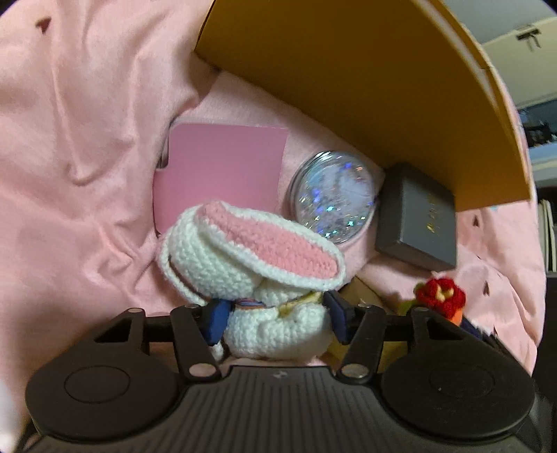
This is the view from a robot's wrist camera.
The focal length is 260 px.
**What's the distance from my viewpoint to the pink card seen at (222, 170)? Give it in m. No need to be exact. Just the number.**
0.13

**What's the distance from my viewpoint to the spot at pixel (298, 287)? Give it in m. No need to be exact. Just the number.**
0.11

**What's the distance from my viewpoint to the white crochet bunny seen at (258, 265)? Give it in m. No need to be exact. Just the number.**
0.11

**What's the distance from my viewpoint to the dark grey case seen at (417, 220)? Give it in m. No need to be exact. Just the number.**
0.17

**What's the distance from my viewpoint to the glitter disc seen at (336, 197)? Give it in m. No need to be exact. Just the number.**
0.17

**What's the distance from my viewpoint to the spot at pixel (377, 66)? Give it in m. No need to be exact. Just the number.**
0.11

